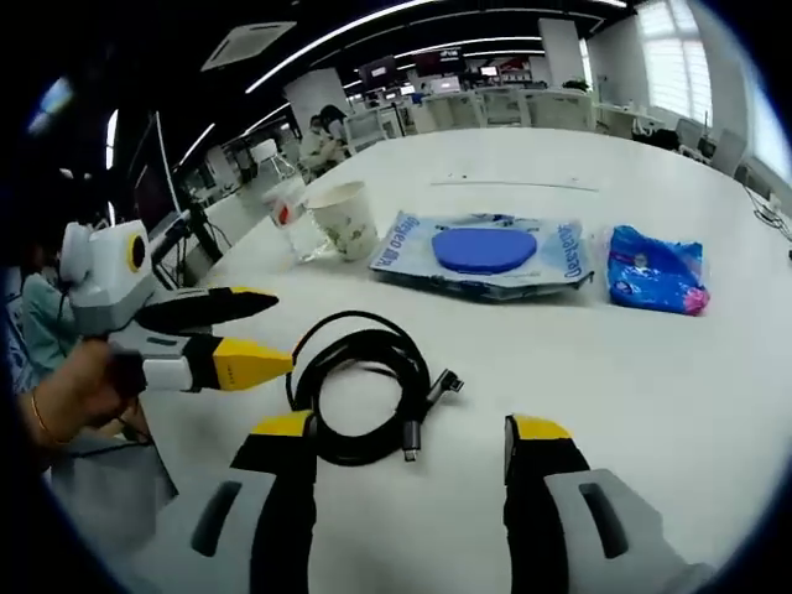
- in camera coordinates (x right, y down, z forward), what is the position of the cup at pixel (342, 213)? use centimeters.
= (-6.9, -9.4, 26.0)
- What is the position of the blue tissue packet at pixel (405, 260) expressed in the camera frame? Axes: x right, y down, z forward. Answer in centimeters.
= (-0.2, -4.3, 26.9)
